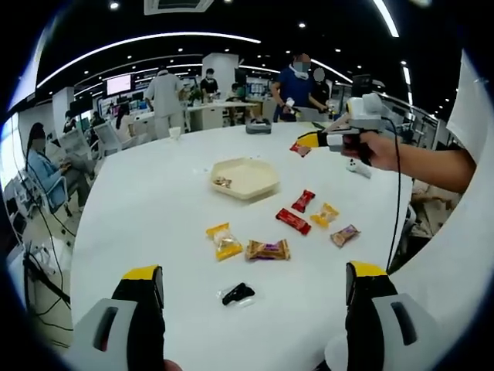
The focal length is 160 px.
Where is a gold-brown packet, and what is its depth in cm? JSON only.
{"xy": [268, 250], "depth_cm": 28.1}
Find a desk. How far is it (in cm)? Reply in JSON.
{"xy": [155, 202], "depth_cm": 40.5}
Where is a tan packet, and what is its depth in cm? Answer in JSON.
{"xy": [344, 235], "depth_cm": 31.5}
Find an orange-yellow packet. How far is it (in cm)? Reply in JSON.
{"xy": [325, 214], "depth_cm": 36.9}
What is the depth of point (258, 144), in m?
0.814
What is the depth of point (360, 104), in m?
0.229
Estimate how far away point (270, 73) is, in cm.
497.9
